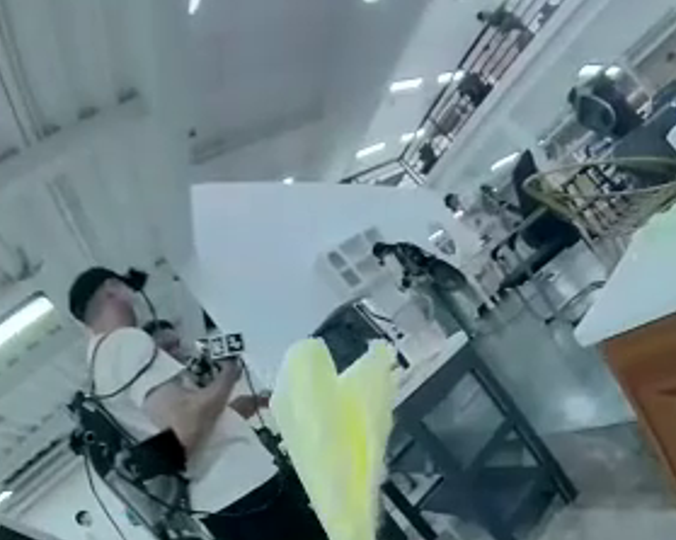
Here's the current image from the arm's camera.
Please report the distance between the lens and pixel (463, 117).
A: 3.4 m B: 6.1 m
B
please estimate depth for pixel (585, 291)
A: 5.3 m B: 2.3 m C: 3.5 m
B
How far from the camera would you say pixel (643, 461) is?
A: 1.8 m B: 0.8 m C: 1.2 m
B
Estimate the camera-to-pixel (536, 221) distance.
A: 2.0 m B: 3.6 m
A
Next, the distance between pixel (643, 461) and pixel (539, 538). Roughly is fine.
0.5 m
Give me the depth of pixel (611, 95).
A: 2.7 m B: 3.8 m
A
